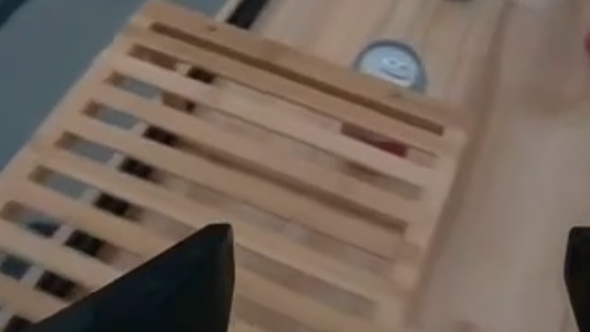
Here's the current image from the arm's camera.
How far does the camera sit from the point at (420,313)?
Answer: 20.2 inches
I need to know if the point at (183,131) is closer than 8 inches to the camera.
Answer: No
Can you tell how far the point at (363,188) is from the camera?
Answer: 15.0 inches
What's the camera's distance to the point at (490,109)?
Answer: 24.5 inches
